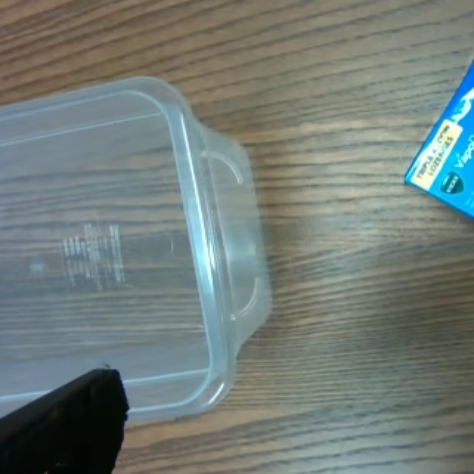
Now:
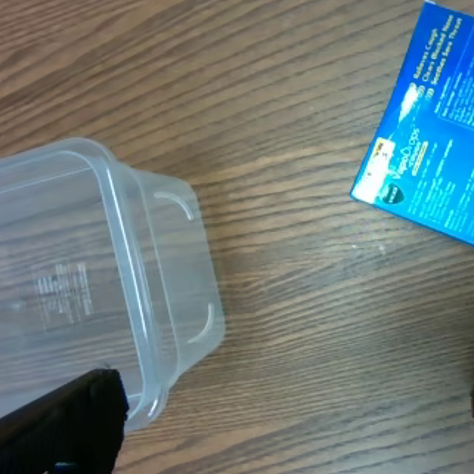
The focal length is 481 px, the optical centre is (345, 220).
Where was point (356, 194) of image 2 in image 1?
[411, 177]
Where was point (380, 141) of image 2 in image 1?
[446, 123]
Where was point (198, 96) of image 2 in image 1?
[243, 47]
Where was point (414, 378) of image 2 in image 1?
[439, 379]
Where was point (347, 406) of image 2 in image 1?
[364, 400]
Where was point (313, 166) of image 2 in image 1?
[362, 140]
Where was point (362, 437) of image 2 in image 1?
[375, 434]
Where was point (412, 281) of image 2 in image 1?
[452, 277]
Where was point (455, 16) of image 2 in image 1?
out of view
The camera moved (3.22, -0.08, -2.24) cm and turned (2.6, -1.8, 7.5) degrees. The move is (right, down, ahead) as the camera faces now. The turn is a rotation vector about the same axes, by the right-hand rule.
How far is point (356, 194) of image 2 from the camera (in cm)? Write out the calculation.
Match in image 1: (411, 177)
Lens distortion: small
Corrected for the turn = (411, 177) rotated by (-2.6, 1.8, -7.5) degrees = (421, 189)
Disparity in x = 421 - 356 = 65 px
Pixels from centre = 421 - 345 = 76 px
Depth = (focal length * move right - pixels from centre * move ahead) / disparity = (481 * 3.22 - 76 * (-2.24)) / 65 = (1548.82 - (-170.24)) / 65 = 1719.06 / 65 = 26.4 cm
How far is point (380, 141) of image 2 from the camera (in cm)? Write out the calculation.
Match in image 1: (446, 123)
Lens distortion: small
Corrected for the turn = (446, 123) rotated by (-2.6, 1.8, -7.5) degrees = (449, 132)
Disparity in x = 449 - 380 = 69 px
Pixels from centre = 449 - 345 = 104 px
Depth = (focal length * move right - pixels from centre * move ahead) / disparity = (481 * 3.22 - 104 * (-2.24)) / 69 = (1548.82 - (-232.96)) / 69 = 1781.78 / 69 = 25.8 cm
